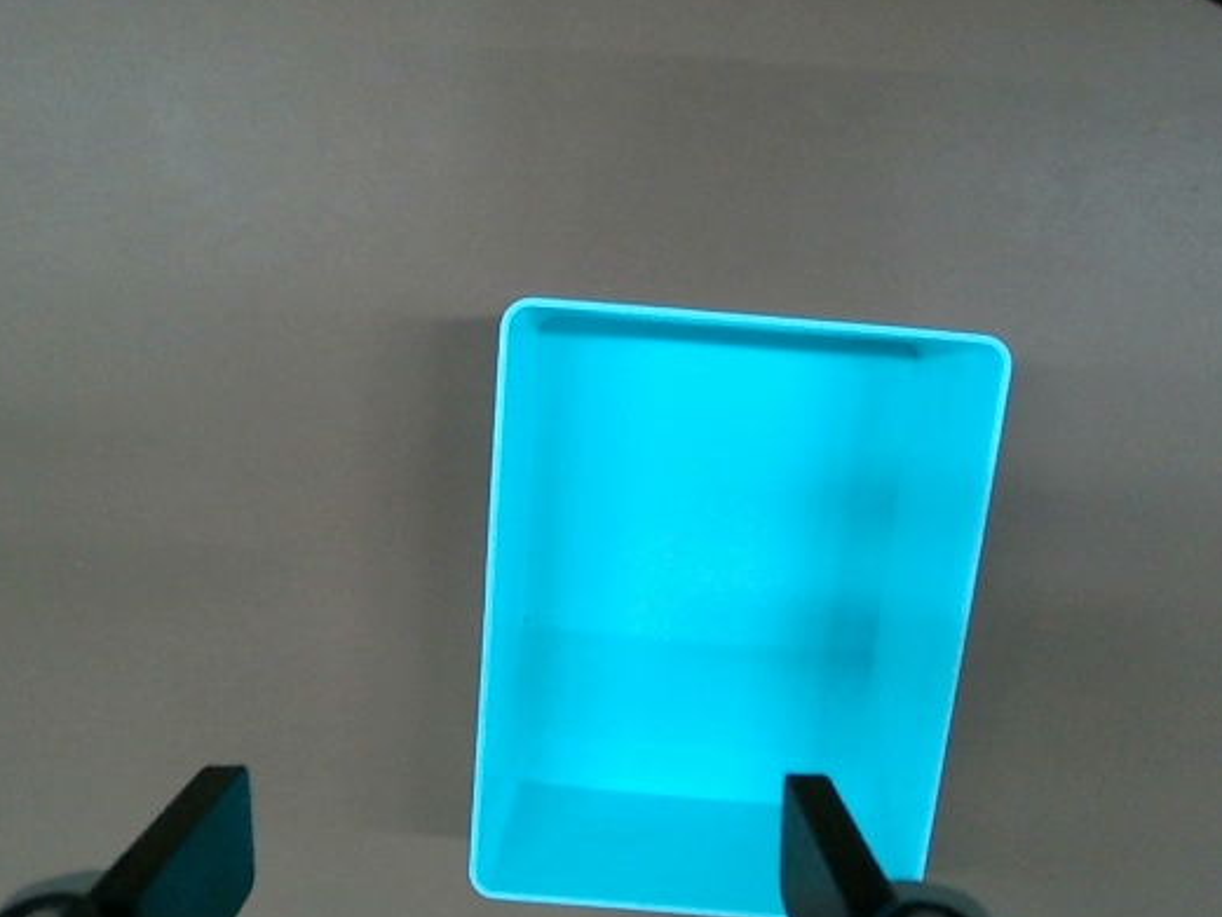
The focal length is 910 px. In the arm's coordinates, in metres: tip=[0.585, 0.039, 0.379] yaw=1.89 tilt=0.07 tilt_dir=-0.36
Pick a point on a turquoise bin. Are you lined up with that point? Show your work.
Turquoise bin: at (737, 503)
Spot straight below the gripper: (588, 453)
Offset right in the picture ≈ 0.088 m
Offset up in the picture ≈ -0.030 m
Picture right, in the arm's axes = (cos(yaw), sin(yaw)) = (cos(1.89), sin(1.89)) = (-0.314, 0.949)
Picture up, in the arm's axes = (-sin(yaw), cos(yaw)) = (-0.949, -0.314)
Move = offset right * picture right + offset up * picture up = 0.088 * (-0.314, 0.949) + (-0.030) * (-0.949, -0.314) = (0.001, 0.093) m
New position = tip + move = (0.585, 0.039) + (0.001, 0.093) = (0.586, 0.132) m
Length of the move = sqrt(0.001^2 + 0.093^2) = 0.093 m
Lined up (within 0.02 m)? 0.093 >= 0.02, so no
